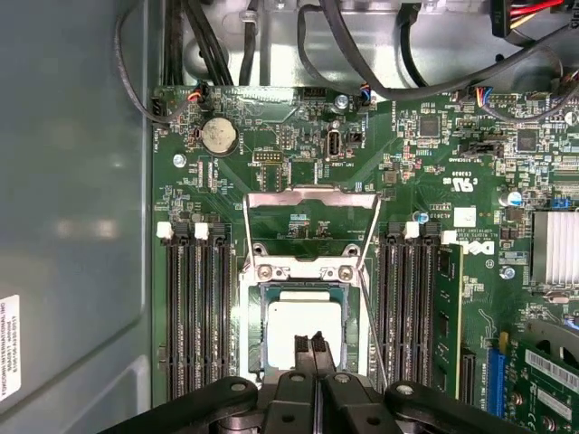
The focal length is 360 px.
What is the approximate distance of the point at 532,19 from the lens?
0.197 meters

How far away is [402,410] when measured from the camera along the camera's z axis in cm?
10.0

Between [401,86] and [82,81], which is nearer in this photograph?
[82,81]

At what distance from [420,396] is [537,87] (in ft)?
0.696

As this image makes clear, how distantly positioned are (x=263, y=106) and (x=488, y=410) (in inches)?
8.90

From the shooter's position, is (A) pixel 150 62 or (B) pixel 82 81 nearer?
(B) pixel 82 81

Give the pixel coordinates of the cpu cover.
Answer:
(313, 193)

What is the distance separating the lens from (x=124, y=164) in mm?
179

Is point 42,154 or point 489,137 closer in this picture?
point 42,154

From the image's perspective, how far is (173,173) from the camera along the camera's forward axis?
21.0cm

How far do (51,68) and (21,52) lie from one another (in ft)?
0.052

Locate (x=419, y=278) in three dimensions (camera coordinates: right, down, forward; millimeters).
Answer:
(76, 31, 208)

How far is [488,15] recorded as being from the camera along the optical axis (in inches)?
8.70

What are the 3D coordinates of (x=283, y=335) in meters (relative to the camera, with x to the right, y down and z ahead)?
(-0.002, 0.064, 0.204)

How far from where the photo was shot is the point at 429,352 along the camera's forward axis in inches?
8.24

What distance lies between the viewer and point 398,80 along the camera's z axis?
222 mm

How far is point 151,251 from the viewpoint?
0.688 ft

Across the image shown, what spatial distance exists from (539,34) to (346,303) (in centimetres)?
18.7
